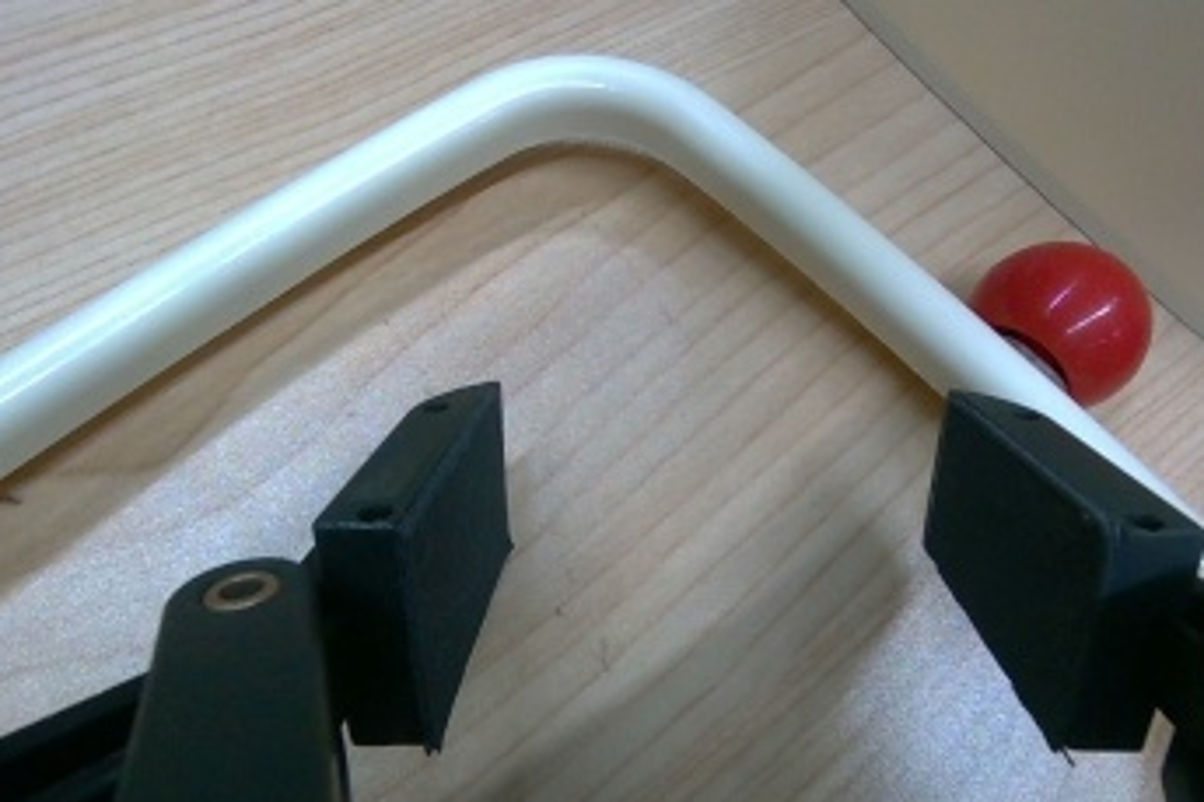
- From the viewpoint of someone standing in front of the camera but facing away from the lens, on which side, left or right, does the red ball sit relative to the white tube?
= right
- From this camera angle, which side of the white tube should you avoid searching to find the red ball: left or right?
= left
